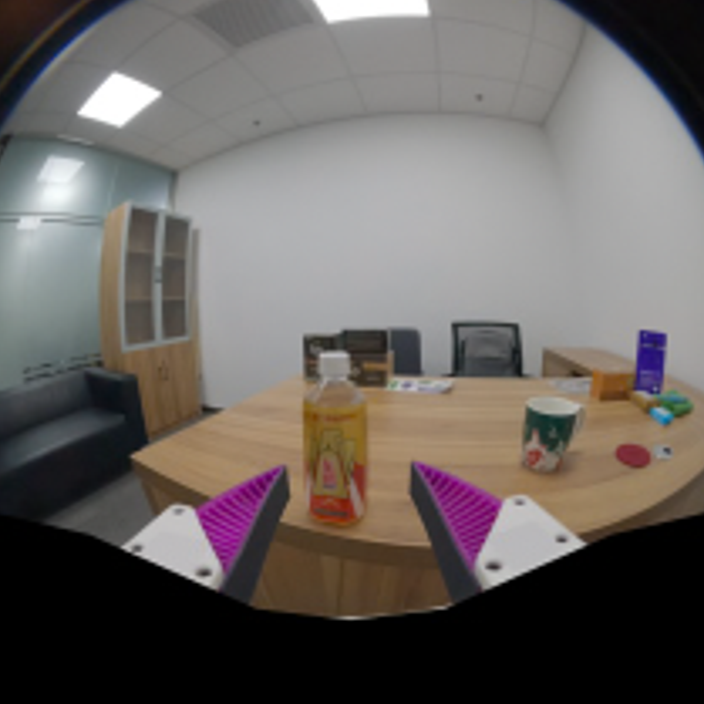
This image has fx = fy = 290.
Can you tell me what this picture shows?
A gripper with two fingers is held open near a bottle on a wooden table in an office, with a mug, some small items, a sofa and a tall cabinet also in view.
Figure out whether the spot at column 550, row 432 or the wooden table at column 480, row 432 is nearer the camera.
spot at column 550, row 432
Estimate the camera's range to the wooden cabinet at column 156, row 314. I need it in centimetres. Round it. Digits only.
185
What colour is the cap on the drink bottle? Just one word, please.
White
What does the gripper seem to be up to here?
It seems to be getting ready to grasp the drink bottle on the table.
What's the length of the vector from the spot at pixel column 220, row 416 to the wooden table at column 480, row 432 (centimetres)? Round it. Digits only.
54
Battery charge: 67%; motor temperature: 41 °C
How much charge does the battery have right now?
The battery charge is at 67%.
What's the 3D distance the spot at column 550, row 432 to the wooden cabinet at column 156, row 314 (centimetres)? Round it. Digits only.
235
